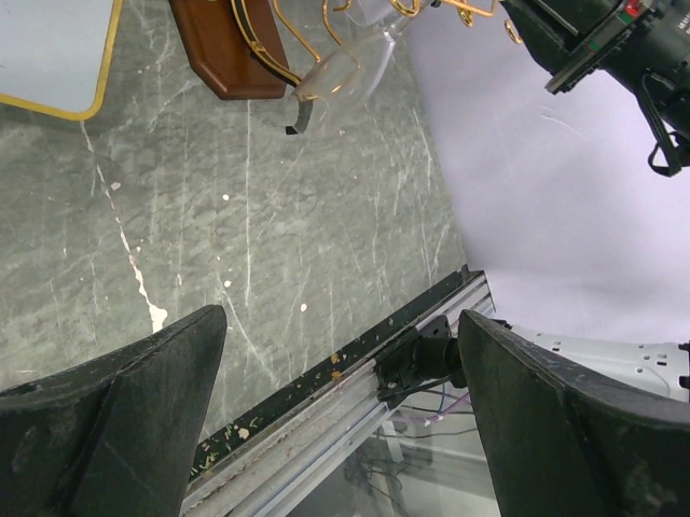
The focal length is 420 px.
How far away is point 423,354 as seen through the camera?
0.62 metres

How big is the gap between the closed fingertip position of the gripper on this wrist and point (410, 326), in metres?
0.54

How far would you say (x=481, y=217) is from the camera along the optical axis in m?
0.83

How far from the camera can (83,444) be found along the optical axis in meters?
0.07

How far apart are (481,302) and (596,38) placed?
0.64m

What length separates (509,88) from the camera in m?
0.73

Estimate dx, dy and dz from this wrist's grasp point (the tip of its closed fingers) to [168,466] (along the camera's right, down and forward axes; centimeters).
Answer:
(-4.4, 3.2, -4.6)

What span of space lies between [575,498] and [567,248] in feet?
2.52

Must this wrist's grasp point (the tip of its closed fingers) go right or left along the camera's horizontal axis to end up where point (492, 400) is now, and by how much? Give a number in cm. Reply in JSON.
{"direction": "right", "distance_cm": 3.8}

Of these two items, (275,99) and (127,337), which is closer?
(127,337)

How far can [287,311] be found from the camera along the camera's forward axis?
500 millimetres

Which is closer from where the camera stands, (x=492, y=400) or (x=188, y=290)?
(x=492, y=400)

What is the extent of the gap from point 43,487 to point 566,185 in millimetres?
799

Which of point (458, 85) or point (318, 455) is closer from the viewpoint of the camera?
point (318, 455)

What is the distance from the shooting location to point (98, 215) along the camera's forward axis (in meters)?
0.37

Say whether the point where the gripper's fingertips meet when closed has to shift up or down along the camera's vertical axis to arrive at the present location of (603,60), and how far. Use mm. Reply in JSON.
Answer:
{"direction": "up", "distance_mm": 151}

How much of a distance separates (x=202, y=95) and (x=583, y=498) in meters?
0.48

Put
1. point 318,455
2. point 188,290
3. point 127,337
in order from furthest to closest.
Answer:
point 318,455 → point 188,290 → point 127,337

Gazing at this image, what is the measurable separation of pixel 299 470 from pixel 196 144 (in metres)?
0.38

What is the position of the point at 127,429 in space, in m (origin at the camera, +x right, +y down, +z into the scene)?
(-0.042, 0.033, 0.082)

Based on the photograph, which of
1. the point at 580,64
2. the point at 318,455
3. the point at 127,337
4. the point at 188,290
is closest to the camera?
the point at 580,64

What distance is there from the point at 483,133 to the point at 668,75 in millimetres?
522

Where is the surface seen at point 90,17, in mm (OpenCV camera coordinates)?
(-196, -188, 322)

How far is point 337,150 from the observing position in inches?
23.74

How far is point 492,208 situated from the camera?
2.656 feet

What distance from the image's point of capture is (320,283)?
1.786 ft

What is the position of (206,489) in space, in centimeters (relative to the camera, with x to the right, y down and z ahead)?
(-13.2, 22.0, 40.3)
